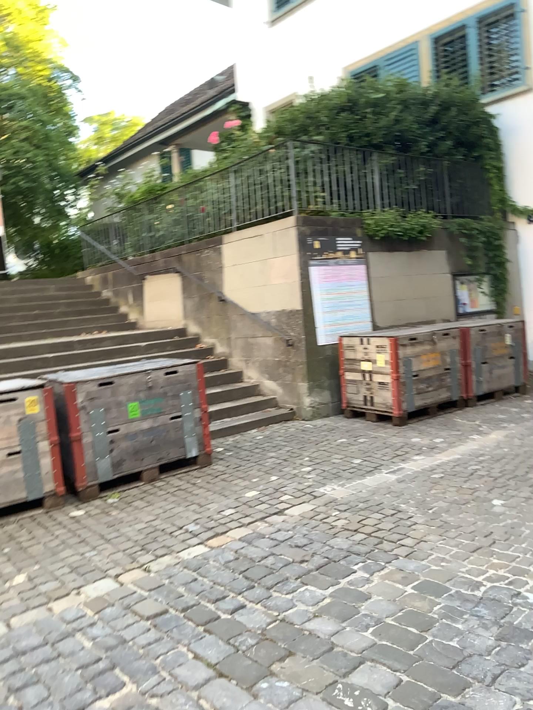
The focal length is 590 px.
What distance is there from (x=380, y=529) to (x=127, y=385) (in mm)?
2416

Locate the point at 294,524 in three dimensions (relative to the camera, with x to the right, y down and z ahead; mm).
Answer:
(183, 1118, 3730)

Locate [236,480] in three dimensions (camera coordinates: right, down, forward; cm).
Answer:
(-24, 108, 482)

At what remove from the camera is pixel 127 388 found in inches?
192

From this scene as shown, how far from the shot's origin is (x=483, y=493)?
12.6ft

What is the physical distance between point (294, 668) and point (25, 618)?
4.87ft

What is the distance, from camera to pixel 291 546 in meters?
3.38

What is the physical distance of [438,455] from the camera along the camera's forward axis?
4883 mm

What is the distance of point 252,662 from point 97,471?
2.79m

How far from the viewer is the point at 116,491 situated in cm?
480

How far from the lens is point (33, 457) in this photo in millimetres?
4406

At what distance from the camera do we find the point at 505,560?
2844 millimetres

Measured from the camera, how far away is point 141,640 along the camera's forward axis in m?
2.55

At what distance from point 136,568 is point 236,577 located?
0.64 meters

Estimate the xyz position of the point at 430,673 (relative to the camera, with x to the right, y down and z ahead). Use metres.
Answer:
(0.58, 1.14, 2.07)

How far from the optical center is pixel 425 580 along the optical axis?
9.06 feet

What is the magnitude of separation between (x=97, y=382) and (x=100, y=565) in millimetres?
1701
